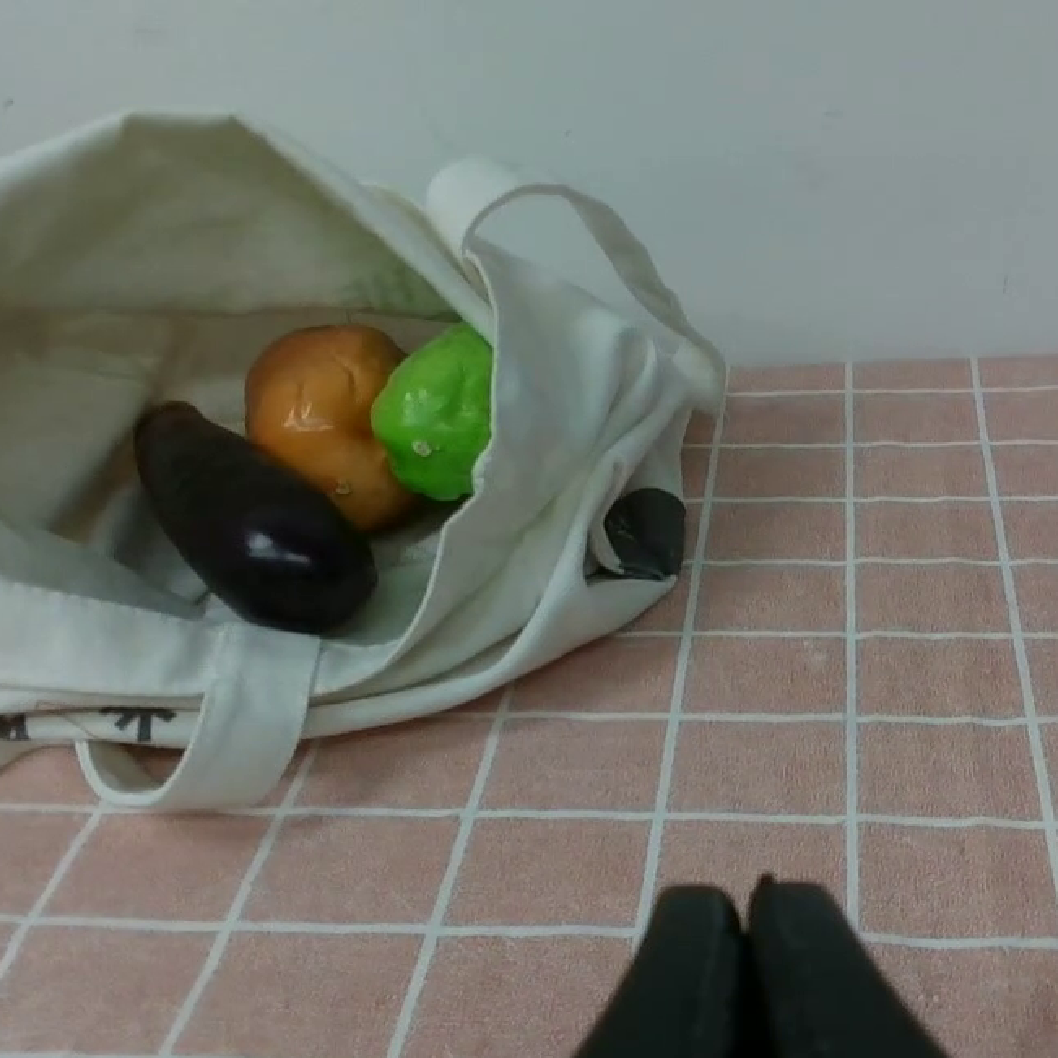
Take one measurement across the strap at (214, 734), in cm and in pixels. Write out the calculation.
Physical size ≈ 6.0 cm
Edge pixels: (127, 806), (320, 648)
Size in the image = √((320 − 127)² + (806 − 648)²) = 249 px
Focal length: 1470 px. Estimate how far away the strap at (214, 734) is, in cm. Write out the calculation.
Distance from the camera = focal length × physical size ÷ size in the image = 1470 × 6.0 ÷ 249 = 35.4 cm
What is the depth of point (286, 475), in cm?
42.2
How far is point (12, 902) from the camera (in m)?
0.340
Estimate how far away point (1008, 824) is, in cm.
35.6
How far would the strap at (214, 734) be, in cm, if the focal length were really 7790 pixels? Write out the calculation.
Distance from the camera = focal length × physical size ÷ size in the image = 7790 × 6.0 ÷ 249 = 187.7 cm
